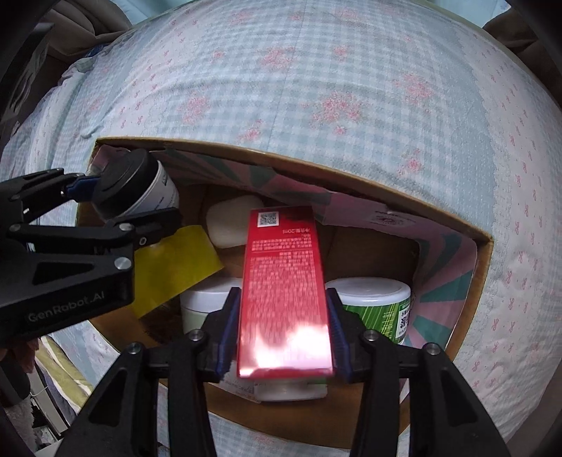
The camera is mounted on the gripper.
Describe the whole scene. A black gripper reaches over an open box holding several white containers, a dark-lidded container and a yellow item. A shiny red carton is between the gripper's fingers. The box rests on pale blue and white checked fabric with pink floral patterns.
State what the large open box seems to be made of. It seems to be made of cardboard.
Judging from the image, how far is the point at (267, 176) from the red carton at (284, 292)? 6.6 cm
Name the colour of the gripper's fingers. Black
